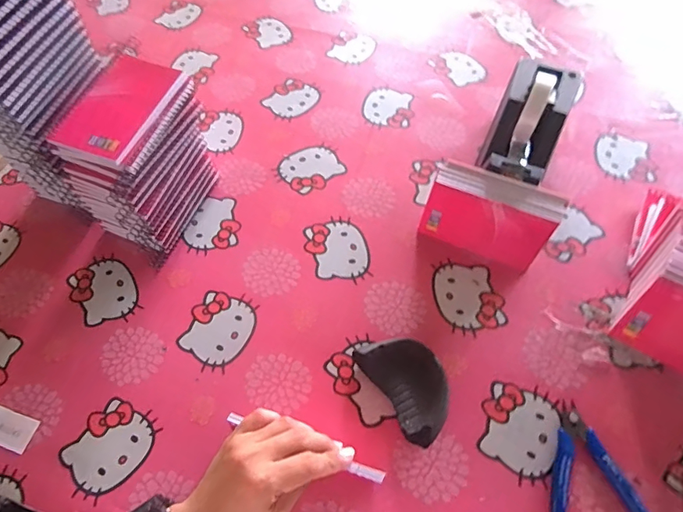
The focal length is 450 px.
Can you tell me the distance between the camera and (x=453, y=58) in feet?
2.388

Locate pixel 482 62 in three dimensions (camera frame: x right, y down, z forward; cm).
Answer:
(22.1, -30.7, 73.3)

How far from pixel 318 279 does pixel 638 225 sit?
0.383 m

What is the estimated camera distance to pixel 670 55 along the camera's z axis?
2.416ft

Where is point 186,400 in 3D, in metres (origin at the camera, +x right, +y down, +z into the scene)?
(-0.157, 0.146, 0.441)

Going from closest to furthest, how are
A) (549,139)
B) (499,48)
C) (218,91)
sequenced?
(549,139) → (218,91) → (499,48)

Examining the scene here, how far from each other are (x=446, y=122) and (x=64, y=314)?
1.828 feet

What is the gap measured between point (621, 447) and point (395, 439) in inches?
8.28

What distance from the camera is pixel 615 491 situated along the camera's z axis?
16.55 inches

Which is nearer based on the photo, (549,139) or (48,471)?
(48,471)

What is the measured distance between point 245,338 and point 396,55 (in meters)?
0.515

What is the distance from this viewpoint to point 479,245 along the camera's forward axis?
53.2 centimetres

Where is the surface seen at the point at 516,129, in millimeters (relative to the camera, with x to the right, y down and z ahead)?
(196, -143, 529)

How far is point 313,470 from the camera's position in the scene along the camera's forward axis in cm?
32.3

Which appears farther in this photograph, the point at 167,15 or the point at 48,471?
the point at 167,15

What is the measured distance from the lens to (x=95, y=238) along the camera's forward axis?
1.726ft

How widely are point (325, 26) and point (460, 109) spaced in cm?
28.3

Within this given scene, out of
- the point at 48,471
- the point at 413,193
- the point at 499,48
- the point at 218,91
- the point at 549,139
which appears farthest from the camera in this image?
the point at 499,48

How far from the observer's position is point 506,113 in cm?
53.9

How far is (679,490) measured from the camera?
430 mm

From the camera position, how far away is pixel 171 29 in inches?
29.69

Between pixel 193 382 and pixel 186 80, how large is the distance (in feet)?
1.036

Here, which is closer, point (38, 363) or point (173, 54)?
point (38, 363)
